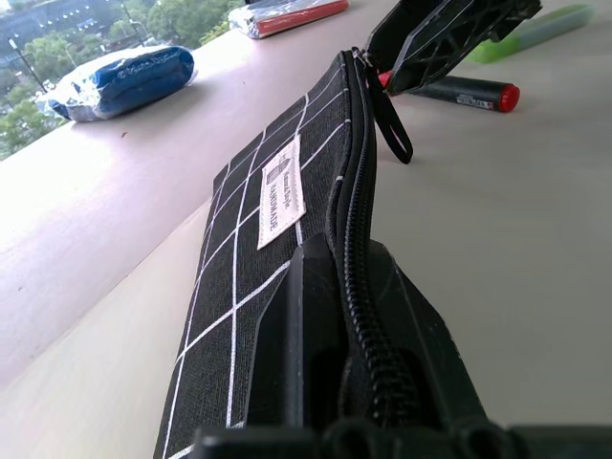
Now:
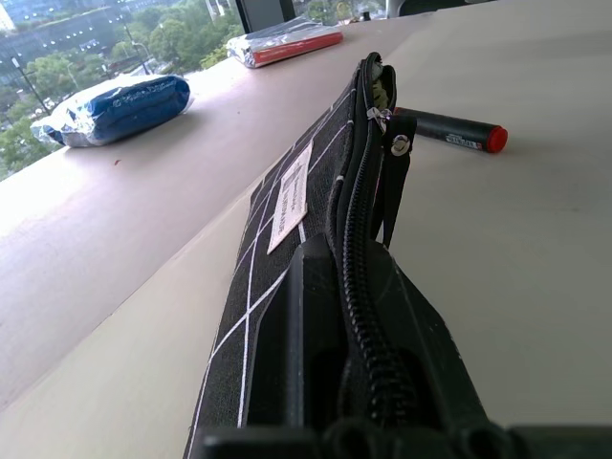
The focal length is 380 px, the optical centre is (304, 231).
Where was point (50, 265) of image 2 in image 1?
[64, 232]
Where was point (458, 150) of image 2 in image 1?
[468, 111]
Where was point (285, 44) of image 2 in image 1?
[289, 13]
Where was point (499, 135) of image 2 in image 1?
[511, 93]
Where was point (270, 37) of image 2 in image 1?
[273, 7]
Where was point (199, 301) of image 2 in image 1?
hidden
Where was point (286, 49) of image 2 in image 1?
[290, 18]
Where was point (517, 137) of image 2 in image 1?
[529, 95]
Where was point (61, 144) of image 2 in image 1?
[67, 119]
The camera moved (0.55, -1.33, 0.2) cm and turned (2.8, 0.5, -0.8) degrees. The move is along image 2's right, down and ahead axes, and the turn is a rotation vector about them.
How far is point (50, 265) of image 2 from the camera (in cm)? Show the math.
Same point in image 1: (64, 232)
Lens distortion: small
With the camera's turn undone = (64, 232) rotated by (-2.8, -0.5, 0.8) degrees = (59, 247)
Parallax in y = 247 − 265 = -18 px
Pixels from centre = 247 − 231 = 16 px
Depth = (focal length × move down − pixels from centre × move ahead) / parallax = (380 × (-1.33) − 16 × 0.2) / (-18) = (-505.4 − 3.2) / (-18) = -508.6 / (-18) = 28.3 cm
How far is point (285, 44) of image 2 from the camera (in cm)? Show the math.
Same point in image 1: (289, 13)
Lens distortion: small
With the camera's turn undone = (289, 13) rotated by (-2.8, -0.5, 0.8) degrees = (289, 37)
Parallax in y = 37 − 44 = -7 px, too small to triangulate
Depth ≈ 59.3 cm
